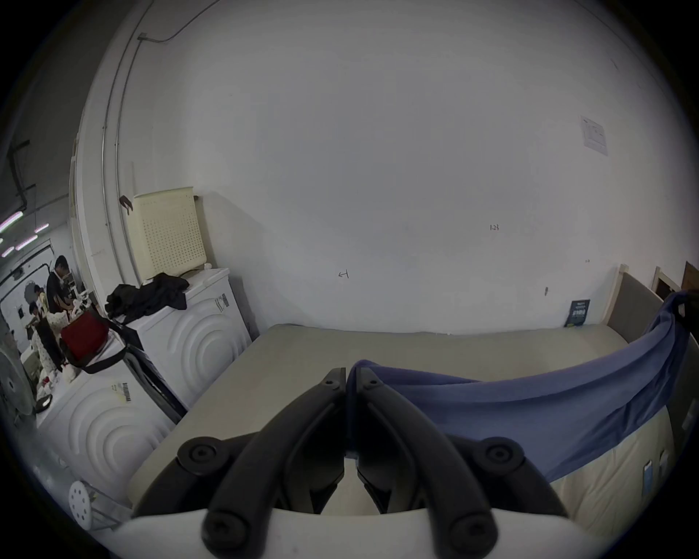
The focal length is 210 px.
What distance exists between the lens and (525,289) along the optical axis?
71.3cm

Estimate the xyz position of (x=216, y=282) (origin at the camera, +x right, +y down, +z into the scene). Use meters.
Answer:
(-0.651, 0.009, 0.878)

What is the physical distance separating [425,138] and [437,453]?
2.782 ft

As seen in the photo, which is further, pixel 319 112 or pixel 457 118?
pixel 319 112

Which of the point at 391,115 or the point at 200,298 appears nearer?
the point at 391,115

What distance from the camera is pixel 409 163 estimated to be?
0.671 m

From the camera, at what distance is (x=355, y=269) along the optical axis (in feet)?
2.942

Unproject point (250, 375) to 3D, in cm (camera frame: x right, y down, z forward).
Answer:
(-39.9, 38.2, 71.3)

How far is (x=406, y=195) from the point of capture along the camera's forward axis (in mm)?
722

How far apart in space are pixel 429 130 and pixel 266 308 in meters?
1.188

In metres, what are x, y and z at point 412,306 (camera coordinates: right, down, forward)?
(0.278, 0.117, 0.893)

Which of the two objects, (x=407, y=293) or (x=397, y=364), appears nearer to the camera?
(x=397, y=364)

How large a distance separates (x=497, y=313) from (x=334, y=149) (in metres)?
1.000

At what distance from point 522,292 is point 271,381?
3.670 feet

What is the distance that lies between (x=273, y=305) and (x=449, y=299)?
0.910 m

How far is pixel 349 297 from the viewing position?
37.80 inches

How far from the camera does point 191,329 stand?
0.711 m

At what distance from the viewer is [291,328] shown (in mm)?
1006

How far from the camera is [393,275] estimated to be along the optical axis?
862 mm

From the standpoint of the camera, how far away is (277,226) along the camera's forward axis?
0.914 meters

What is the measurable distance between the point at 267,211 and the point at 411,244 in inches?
26.24
